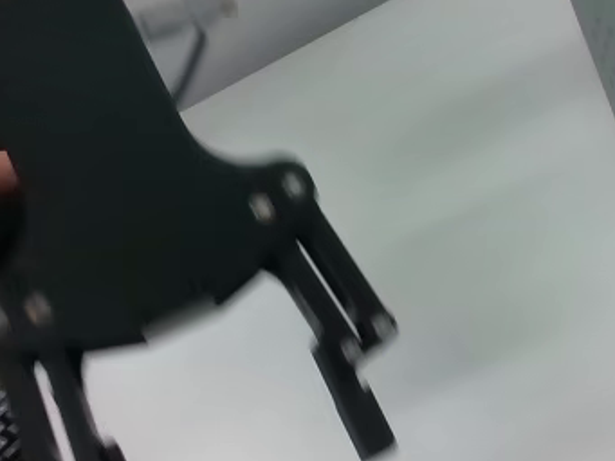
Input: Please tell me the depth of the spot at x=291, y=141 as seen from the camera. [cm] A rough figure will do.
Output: 67
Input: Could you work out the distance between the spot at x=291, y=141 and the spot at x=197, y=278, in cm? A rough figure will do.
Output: 38
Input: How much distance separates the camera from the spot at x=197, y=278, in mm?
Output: 289
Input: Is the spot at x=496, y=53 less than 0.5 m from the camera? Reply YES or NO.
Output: NO
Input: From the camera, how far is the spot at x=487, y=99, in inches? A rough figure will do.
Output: 24
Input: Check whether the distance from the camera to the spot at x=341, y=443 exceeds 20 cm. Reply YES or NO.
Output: YES
